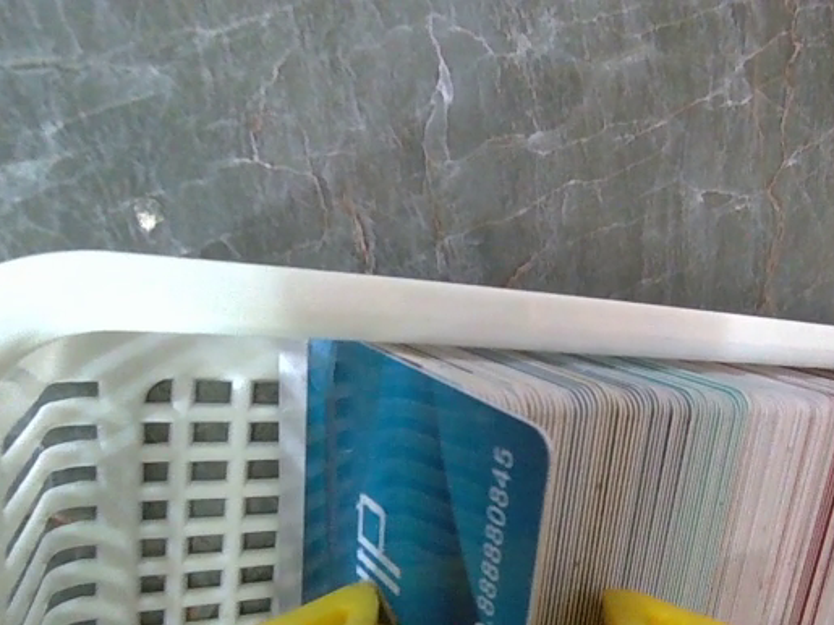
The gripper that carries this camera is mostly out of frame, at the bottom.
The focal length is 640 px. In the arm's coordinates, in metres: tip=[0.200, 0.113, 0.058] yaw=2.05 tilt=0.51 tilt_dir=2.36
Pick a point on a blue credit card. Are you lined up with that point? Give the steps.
Blue credit card: pixel (425, 478)
Going straight down, the gripper lands at: (501, 621)
Gap right in the picture ≈ -0.011 m
Gap up in the picture ≈ 0.025 m
Picture right, in the arm's axes = (cos(yaw), sin(yaw)) = (cos(2.05), sin(2.05)) = (-0.461, 0.887)
Picture up, in the arm's axes = (-sin(yaw), cos(yaw)) = (-0.887, -0.461)
Move = gap right × picture right + gap up × picture up = -0.011 × (-0.461, 0.887) + 0.025 × (-0.887, -0.461) = (-0.017, -0.021) m
New position = tip + move = (0.200, 0.113) + (-0.017, -0.021) = (0.183, 0.092) m
Length of the move = √((-0.017)² + (-0.021)²) = 0.027 m
Lined up (within 0.02 m)? 0.027 ≥ 0.02, so no
